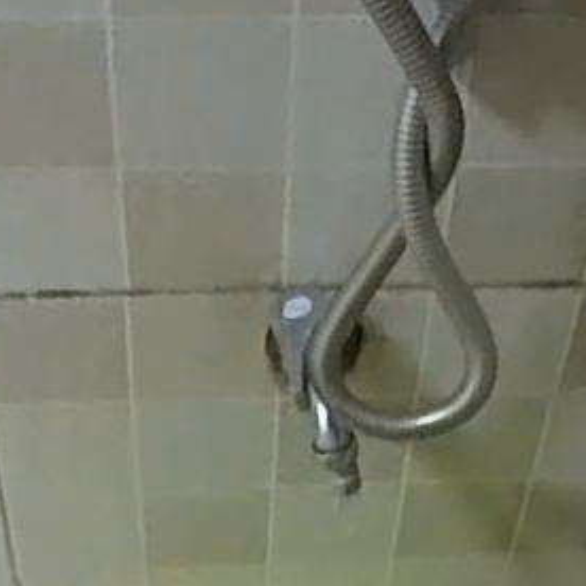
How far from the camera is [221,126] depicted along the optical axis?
0.54 meters

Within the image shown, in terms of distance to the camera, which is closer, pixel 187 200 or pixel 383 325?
pixel 187 200

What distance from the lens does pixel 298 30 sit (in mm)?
508

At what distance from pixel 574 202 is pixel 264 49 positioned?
0.17 m

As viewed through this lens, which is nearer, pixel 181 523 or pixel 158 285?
pixel 158 285

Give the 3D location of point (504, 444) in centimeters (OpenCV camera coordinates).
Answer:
(11.8, 8.5, 69.1)

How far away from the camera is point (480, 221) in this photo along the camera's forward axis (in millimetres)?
585

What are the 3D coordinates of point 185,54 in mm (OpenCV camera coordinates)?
(-44, -99, 515)

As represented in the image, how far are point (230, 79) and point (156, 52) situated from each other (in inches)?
1.31

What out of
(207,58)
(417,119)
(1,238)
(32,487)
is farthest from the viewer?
(32,487)

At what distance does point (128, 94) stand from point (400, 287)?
0.562 feet

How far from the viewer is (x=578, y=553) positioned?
30.43 inches

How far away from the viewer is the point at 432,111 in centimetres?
46.4

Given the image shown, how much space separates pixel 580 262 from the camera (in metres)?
0.61

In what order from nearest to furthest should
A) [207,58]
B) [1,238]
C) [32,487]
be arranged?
[207,58] < [1,238] < [32,487]

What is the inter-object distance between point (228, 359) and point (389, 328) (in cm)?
8.3

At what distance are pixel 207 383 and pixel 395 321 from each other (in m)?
0.10

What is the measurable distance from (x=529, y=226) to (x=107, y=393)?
0.754ft

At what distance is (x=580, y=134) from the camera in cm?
55.5

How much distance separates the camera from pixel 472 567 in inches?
30.83

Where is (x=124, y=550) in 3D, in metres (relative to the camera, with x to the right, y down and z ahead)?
(-0.099, 0.152, 0.728)

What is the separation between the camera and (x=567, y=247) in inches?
23.71

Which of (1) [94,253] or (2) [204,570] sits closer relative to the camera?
(1) [94,253]
